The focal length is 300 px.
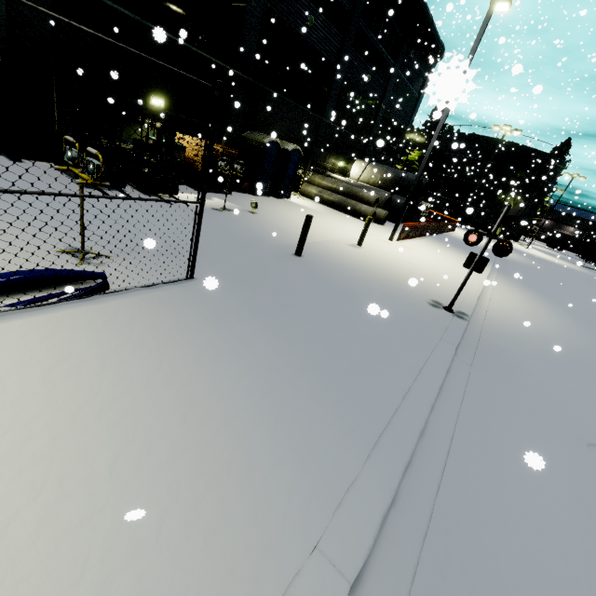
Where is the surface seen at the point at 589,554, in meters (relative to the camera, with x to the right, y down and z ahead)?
(3.09, 2.72, 3.16)

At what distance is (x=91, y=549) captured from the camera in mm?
1890

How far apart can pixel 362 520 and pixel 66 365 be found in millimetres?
3186

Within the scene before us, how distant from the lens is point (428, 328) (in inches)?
259

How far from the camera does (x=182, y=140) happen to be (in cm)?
1293

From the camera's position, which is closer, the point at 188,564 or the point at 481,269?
the point at 188,564

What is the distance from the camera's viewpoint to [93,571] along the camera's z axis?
181 centimetres

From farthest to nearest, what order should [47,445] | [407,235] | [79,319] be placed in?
[407,235] → [79,319] → [47,445]

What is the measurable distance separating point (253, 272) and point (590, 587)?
20.4 feet

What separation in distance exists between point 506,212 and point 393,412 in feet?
19.1

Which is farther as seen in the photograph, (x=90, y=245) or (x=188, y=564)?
(x=90, y=245)

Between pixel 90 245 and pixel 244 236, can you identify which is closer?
pixel 90 245

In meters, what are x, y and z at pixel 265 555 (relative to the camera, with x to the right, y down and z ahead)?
(-0.23, 1.85, 2.14)

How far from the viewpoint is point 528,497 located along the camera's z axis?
3.59m

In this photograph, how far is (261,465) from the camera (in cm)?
271

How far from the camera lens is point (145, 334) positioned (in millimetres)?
3770

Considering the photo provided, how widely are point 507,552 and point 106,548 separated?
3.55 meters

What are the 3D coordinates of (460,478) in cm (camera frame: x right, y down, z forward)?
(194, 215, 355)

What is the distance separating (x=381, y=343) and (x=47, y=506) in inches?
183

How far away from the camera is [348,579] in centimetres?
213

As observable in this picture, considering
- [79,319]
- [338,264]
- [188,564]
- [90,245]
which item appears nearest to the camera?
[188,564]

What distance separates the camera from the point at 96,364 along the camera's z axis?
10.4ft

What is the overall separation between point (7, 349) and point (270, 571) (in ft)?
10.5
